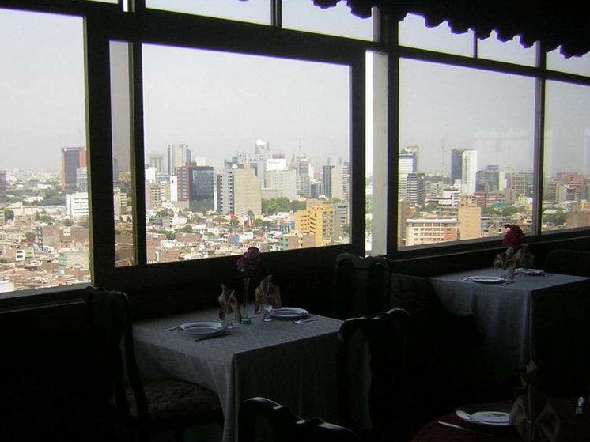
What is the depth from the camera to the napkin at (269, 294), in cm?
453.1
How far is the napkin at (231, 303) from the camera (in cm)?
433.5
